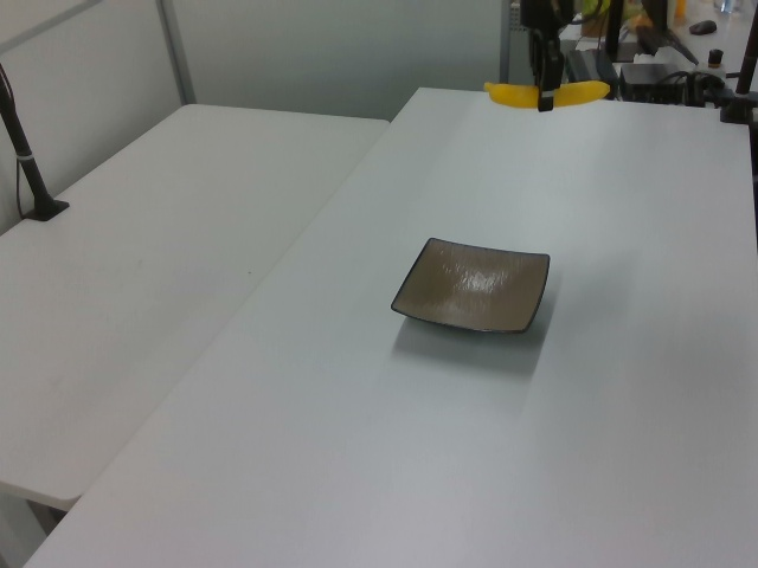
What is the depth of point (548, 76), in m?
1.034
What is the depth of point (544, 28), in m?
1.012
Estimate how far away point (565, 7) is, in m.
0.997
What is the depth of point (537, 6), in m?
0.997
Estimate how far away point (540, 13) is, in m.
1.001
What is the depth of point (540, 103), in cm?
109.6
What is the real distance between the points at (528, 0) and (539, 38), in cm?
6.4
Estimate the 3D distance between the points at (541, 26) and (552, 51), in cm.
3.7
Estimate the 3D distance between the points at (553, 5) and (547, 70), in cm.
8.6
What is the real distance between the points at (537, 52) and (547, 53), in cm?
1.6
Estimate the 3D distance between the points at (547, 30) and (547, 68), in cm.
5.1
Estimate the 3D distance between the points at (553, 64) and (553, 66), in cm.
0.4
